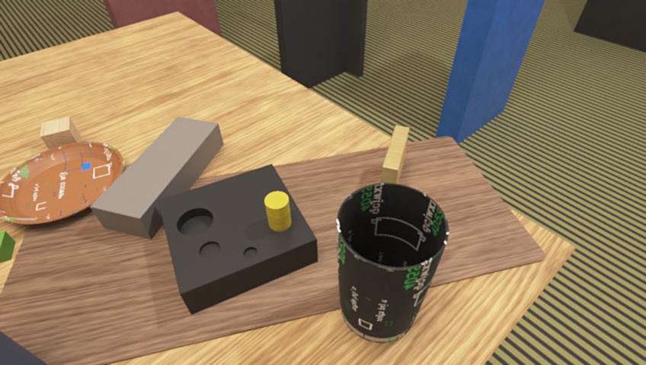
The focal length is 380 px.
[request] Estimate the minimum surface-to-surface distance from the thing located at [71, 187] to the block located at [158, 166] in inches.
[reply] 0.7
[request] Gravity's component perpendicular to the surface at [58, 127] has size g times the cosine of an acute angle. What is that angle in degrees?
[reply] 0
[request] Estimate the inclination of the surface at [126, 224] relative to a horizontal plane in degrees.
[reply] 90
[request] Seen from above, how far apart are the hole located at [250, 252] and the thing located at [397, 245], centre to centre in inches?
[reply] 4.8
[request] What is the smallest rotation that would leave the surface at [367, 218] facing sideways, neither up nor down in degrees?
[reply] 2
